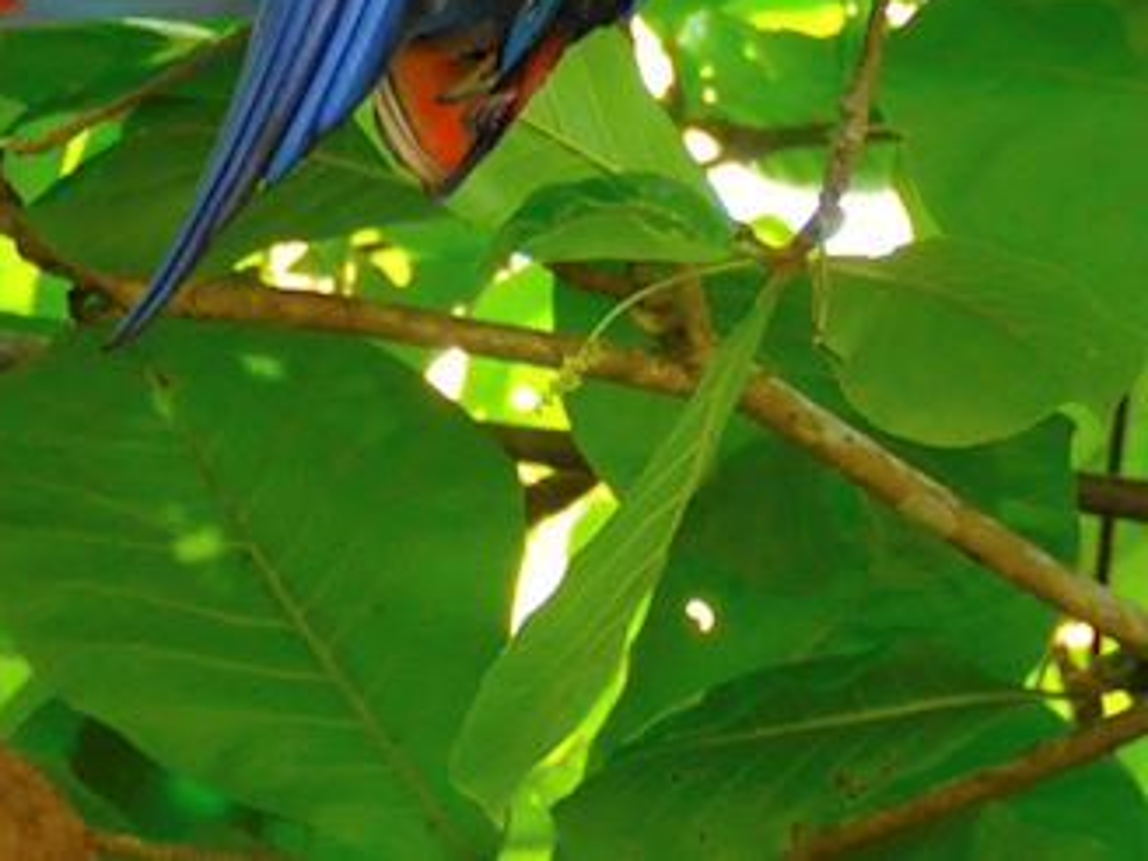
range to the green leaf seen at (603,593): 155 centimetres.
